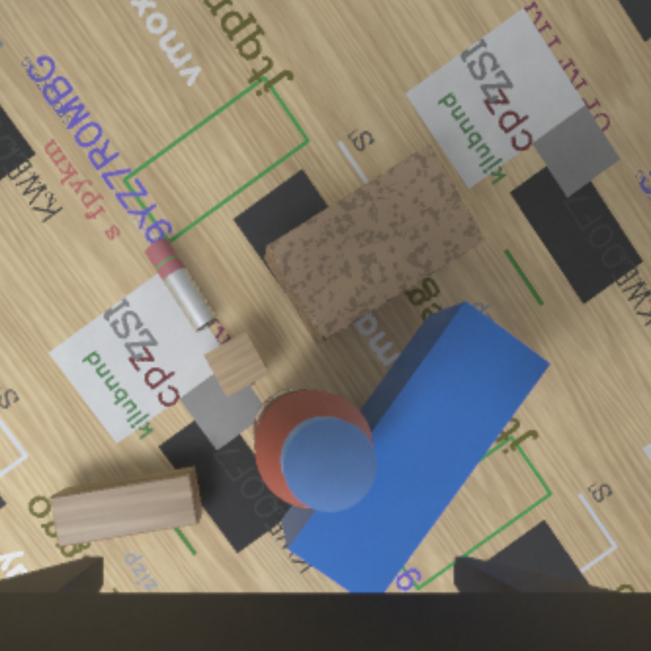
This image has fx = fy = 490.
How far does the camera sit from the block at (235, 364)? approximately 24.5 cm
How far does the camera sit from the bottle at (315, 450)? approximately 15.2 cm
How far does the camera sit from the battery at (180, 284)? approximately 25.6 cm
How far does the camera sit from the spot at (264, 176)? approximately 28.5 cm
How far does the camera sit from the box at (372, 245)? approximately 26.0 cm
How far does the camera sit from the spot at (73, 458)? approximately 24.8 cm
